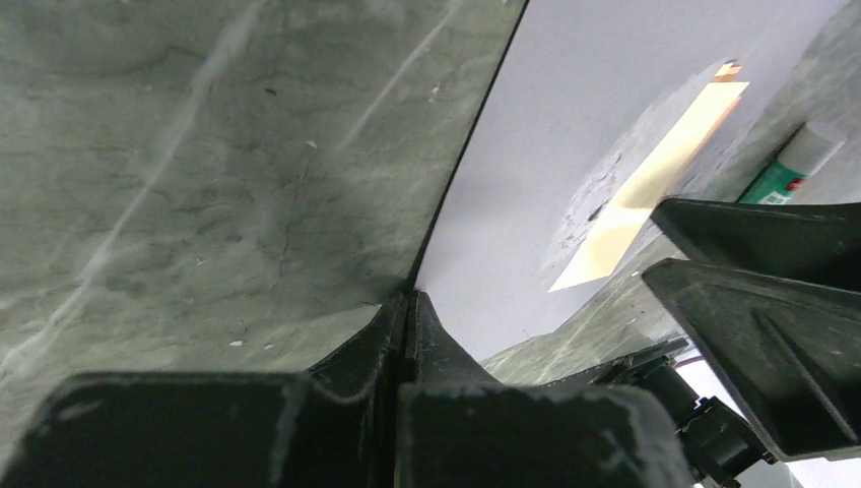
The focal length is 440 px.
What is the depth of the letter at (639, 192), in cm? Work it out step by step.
Physical size ≈ 11.6 cm
Endpoints: (572, 285), (733, 67)
Size in pixels = √((733 − 572)² + (285 − 67)²) = 271 px
Depth = focal length × physical size ÷ size in pixels = 440 × 11.6 ÷ 271 = 18.8 cm
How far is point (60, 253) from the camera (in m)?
0.082
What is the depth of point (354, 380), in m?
0.076
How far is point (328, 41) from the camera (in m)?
0.079
